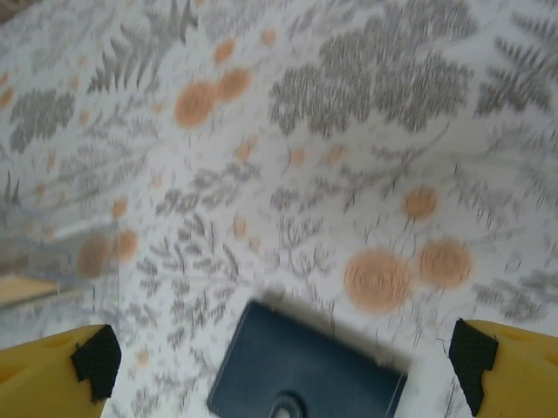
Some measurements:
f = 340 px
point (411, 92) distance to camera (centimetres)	23.0
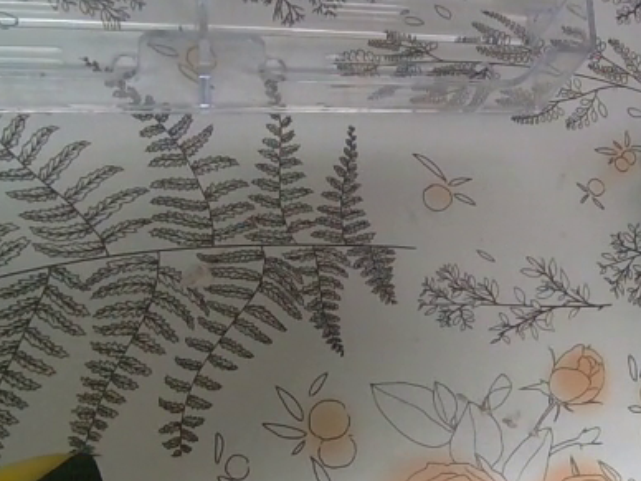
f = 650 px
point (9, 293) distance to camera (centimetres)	15.7
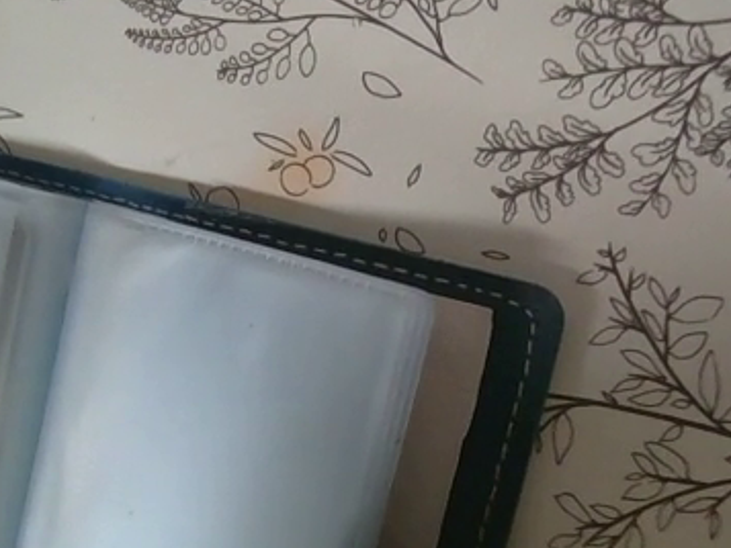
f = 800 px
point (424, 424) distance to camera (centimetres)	11.5
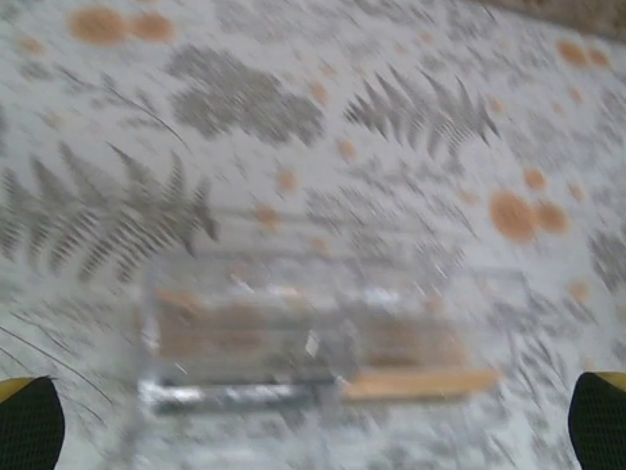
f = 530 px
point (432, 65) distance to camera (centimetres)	49.7
